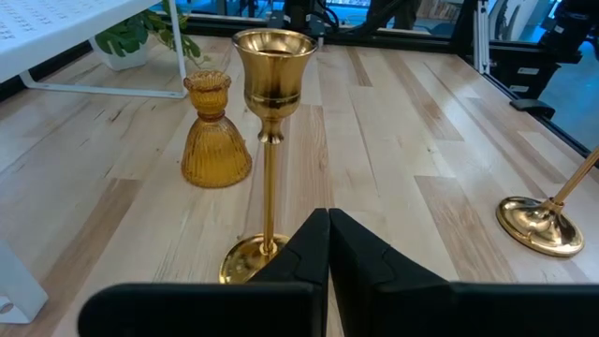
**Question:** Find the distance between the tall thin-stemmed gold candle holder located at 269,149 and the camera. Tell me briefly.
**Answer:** About 15.6 cm.

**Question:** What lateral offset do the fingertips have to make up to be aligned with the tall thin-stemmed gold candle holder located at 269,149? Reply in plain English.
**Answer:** Roughly 2.7 cm to the left for the tall thin-stemmed gold candle holder located at 269,149.

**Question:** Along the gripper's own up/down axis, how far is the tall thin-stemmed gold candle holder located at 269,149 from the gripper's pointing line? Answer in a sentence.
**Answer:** Shift 1.3 cm up to line up.

